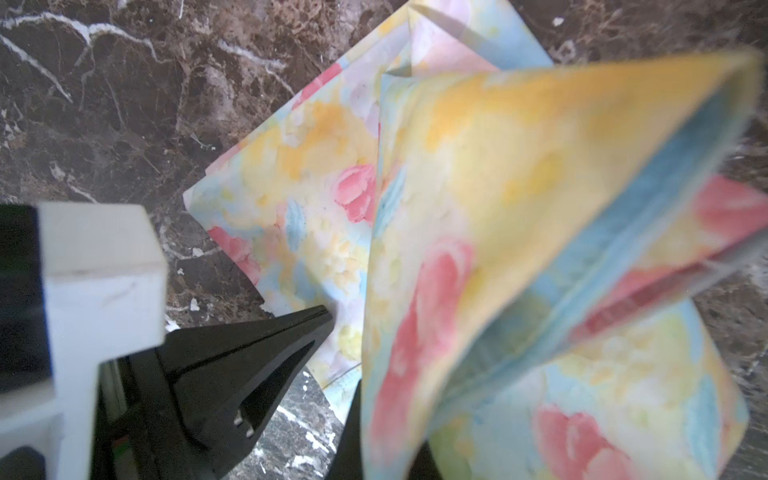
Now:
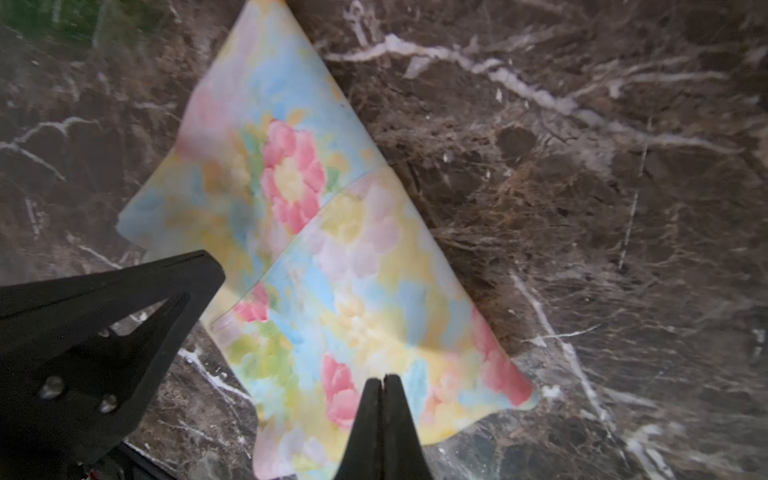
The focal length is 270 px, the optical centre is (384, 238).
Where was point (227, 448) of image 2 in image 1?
hidden
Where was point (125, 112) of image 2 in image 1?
[202, 48]
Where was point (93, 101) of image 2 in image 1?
[150, 16]
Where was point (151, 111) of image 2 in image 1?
[245, 61]
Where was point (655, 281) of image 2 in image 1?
out of view
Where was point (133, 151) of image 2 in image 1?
[199, 98]
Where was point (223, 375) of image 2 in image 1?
hidden
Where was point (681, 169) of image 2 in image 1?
out of view
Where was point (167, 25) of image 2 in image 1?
out of view
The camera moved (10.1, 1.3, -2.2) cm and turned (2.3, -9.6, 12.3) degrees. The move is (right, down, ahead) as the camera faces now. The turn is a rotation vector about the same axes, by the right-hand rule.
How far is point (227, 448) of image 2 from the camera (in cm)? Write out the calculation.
In image 1: hidden, so can't triangulate
Depth by eye ≈ 24.8 cm
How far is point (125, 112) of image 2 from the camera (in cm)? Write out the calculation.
In image 1: (202, 48)
Lens distortion: small, but non-square pixels can throw off triangulation
Depth by eye ≈ 21.1 cm
